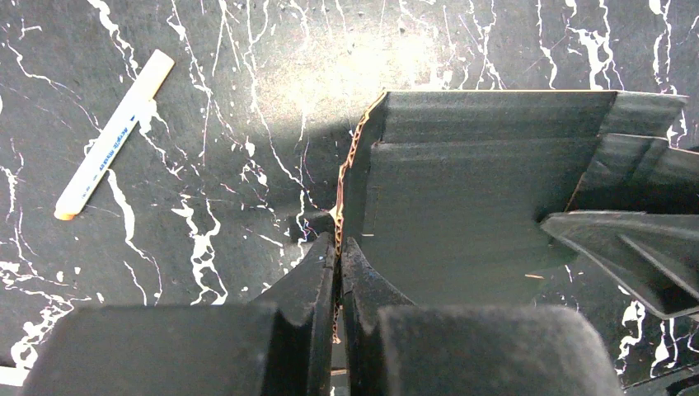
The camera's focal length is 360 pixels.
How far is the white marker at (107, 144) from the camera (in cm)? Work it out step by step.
Physical size ≈ 12.2 cm
Opposite edges: (60, 219), (165, 54)
Size in the image = √((165 - 60)² + (219 - 54)²) = 196 px
Distance = focal length · physical size / size in the image = 360 · 12.2 / 196 = 22.4 cm
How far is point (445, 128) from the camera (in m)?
0.163
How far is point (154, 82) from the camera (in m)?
0.217
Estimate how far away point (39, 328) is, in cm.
24.3
